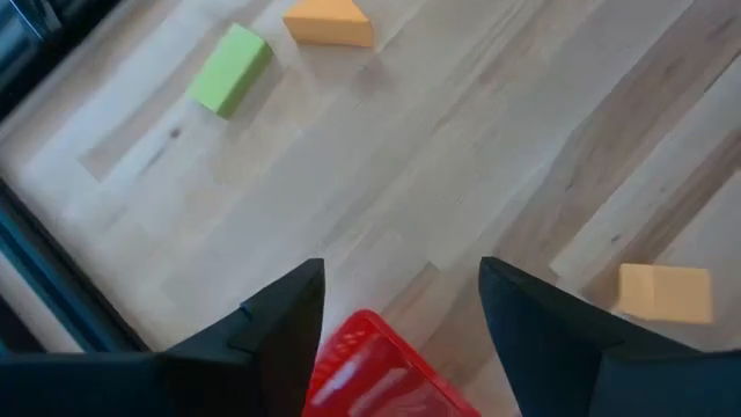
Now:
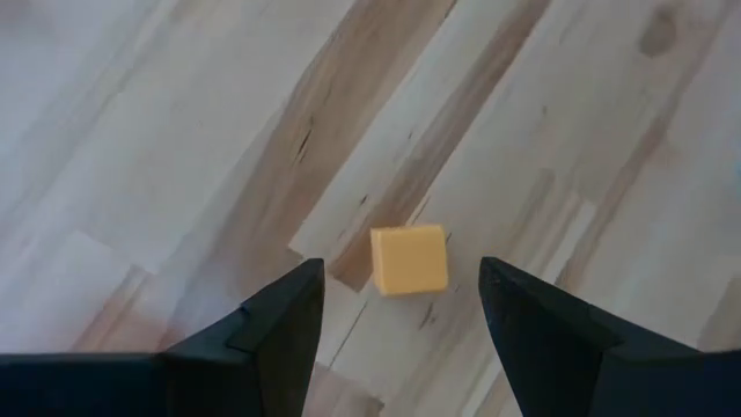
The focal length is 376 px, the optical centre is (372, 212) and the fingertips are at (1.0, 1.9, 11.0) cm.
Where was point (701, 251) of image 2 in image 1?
out of view
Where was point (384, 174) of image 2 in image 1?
[637, 218]
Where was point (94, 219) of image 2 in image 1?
[405, 224]
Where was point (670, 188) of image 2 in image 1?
out of view
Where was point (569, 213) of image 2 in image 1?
out of view
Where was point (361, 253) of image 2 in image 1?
[610, 281]
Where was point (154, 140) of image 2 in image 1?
[454, 172]
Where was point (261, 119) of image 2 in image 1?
[537, 164]
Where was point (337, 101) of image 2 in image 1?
[601, 155]
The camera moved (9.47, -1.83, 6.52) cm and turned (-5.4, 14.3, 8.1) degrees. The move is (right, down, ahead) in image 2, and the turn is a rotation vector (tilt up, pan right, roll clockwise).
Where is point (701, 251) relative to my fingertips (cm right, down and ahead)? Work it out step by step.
Same point in image 1: out of view, so can't triangulate
Depth ~ 22.2 cm
Right of the camera ~ 19.7 cm
Down from the camera ~ 2.4 cm
From the fingertips = (right, down, depth) - fingertips = (19.7, 2.4, 22.2) - (1.0, 1.9, 11.0) = (18.7, 0.5, 11.2) cm
Between the fingers? no
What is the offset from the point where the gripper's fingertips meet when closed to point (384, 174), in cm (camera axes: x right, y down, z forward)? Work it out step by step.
Same point in image 1: (637, 218)
Lens distortion: small
Corrected for the turn = (637, 218) rotated by (5.4, -14.3, -8.1) degrees = (513, 157)
Disparity in x = 513 - 384 = 129 px
Pixels from centre = 513 - 372 = 141 px
Depth = (focal length * move right - pixels from centre * move ahead) / disparity = (376 * 9.47 - 141 * 6.52) / 129 = (3560.72 - 919.32) / 129 = 2641.4 / 129 = 20.5 cm
Right of the camera = (x - centre x) * depth / focal length = (384 - 372) * 20.5 / 376 = 0.7 cm
Down from the camera = (y - centre y) * depth / focal length = (174 - 212) * 20.5 / 376 = -2.1 cm
From the fingertips = (right, down, depth) - fingertips = (0.7, -2.1, 20.5) - (1.0, 1.9, 11.0) = (-0.3, -4.0, 9.5) cm
Between the fingers? no
